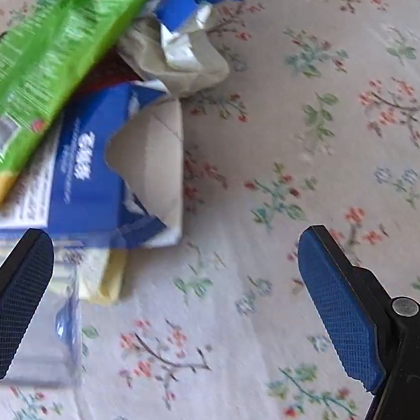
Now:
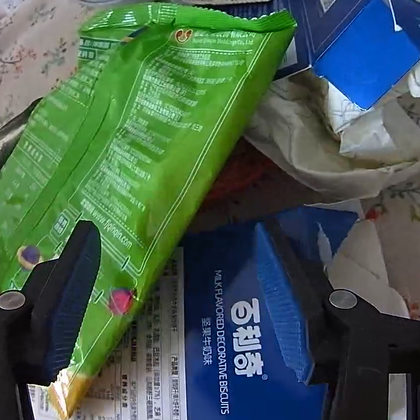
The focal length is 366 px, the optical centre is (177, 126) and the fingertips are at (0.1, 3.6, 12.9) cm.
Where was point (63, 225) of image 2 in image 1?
[12, 97]
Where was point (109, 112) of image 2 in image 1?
[48, 36]
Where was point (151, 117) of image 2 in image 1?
[70, 38]
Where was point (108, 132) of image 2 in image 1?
[45, 47]
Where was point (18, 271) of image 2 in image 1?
out of view
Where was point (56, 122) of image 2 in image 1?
[15, 44]
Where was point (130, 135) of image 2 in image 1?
[57, 47]
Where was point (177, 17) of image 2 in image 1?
out of view
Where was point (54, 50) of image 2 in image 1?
[18, 10]
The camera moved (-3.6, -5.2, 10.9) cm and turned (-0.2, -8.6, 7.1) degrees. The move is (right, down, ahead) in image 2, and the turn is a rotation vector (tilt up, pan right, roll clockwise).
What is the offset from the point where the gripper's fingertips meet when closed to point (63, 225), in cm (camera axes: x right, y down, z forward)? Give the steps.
Match in image 1: (12, 97)
Lens distortion: too large to triangulate
Depth by eye ≈ 14.0 cm
Right of the camera ≈ -4.6 cm
Down from the camera ≈ 4.1 cm
From the fingertips = (right, down, depth) − fingertips = (-4.6, 4.1, 14.0) − (0.1, 3.6, 12.9) = (-4.7, 0.5, 1.1) cm
Between the fingers? maybe
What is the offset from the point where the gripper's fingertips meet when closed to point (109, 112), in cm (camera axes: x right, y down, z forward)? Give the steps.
Match in image 1: (48, 36)
Lens distortion: too large to triangulate
Depth by eye ≈ 15.1 cm
Right of the camera = (x − centre x) × depth ÷ focal length = (109 − 177) × 15.1 ÷ 366 = -2.8 cm
Down from the camera = (y − centre y) × depth ÷ focal length = (112 − 126) × 15.1 ÷ 366 = -0.6 cm
From the fingertips = (right, down, depth) − fingertips = (-2.8, -0.6, 15.1) − (0.1, 3.6, 12.9) = (-2.9, -4.2, 2.2) cm
Between the fingers? no
